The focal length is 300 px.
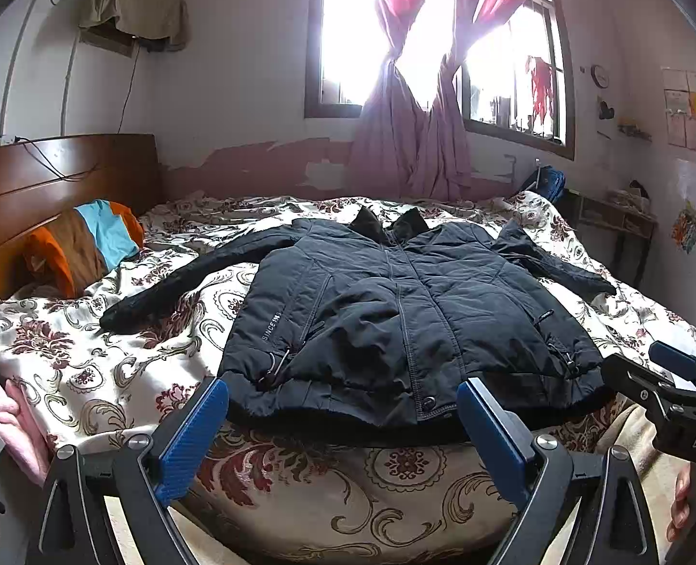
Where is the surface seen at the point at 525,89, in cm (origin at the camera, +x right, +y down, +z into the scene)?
(114.1, -126.0, 136.4)

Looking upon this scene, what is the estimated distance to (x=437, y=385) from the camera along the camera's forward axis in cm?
27.5

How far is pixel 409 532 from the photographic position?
8.04 inches

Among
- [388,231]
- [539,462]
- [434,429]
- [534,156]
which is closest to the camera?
[539,462]

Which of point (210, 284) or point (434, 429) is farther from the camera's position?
point (210, 284)

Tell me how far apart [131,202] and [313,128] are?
969 mm

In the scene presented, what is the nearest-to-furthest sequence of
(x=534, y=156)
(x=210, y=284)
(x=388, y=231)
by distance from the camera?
1. (x=210, y=284)
2. (x=388, y=231)
3. (x=534, y=156)

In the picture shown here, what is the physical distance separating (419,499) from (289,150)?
154.8 centimetres

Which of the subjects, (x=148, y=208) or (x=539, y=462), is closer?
(x=539, y=462)

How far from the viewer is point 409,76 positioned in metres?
1.33

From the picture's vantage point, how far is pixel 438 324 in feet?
1.16

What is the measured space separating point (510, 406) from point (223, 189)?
1613mm

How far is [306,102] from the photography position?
52.44 inches

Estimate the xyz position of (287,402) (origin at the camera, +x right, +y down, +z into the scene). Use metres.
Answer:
(-0.054, 0.106, 0.245)

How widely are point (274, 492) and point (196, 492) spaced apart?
0.08 m

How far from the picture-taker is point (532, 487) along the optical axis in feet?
0.18

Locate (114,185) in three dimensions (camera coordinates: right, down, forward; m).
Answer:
(-0.997, -0.437, 0.939)

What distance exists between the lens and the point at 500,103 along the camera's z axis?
1389mm

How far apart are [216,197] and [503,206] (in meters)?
1.54

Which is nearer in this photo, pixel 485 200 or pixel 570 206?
pixel 570 206

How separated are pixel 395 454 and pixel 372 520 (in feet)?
0.24

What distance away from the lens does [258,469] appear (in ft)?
0.70

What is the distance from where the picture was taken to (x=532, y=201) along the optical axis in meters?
1.29
